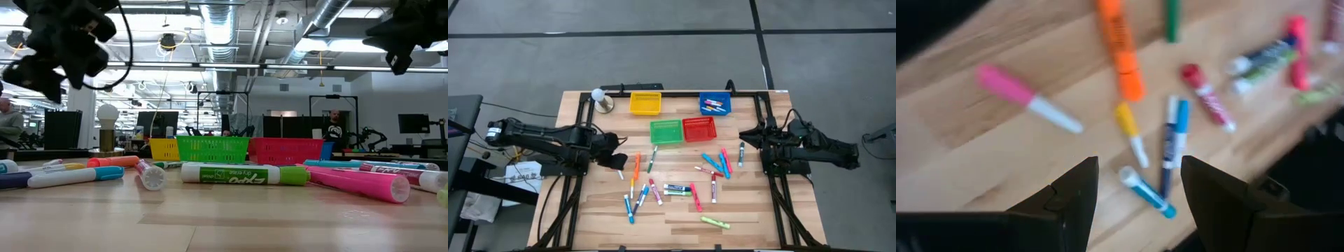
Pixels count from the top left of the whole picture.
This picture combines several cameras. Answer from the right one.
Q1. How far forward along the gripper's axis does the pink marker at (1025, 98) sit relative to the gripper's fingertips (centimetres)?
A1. Around 6.4 centimetres forward.

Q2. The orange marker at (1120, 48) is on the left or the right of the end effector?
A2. Hmm, left.

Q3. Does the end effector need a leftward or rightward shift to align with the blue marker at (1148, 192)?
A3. I'm going with right.

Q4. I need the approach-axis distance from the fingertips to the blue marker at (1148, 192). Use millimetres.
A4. Approx. 122 millimetres.

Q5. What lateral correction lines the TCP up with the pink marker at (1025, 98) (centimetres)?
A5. 7.9 centimetres to the left, roughly.

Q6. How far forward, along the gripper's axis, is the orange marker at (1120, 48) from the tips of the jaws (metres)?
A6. Around 0.095 metres forward.

